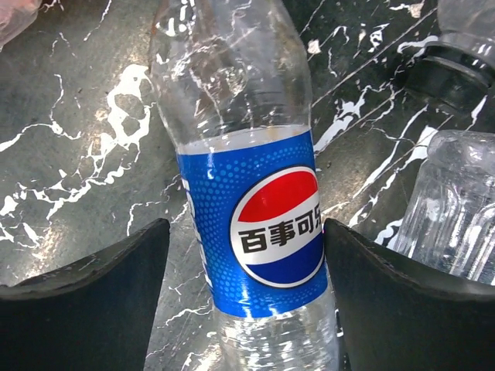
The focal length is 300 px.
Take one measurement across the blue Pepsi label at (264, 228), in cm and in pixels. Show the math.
Actual size ~ 4.9 cm
Opposite edges: (198, 240), (320, 218)
Size in pixels = sqrt((320 - 198)**2 + (240 - 218)**2) = 124 px
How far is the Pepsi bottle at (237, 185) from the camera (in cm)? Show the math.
Actual size ~ 5.0 cm
Opposite edges: (186, 191), (315, 178)
Size in pixels = sqrt((315 - 186)**2 + (191 - 178)**2) = 130 px
Depth = focal length * actual size / size in pixels = 300 * 5.0 / 130 = 11.5 cm
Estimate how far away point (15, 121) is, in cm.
16.0
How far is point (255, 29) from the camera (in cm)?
11.9
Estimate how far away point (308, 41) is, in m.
0.145
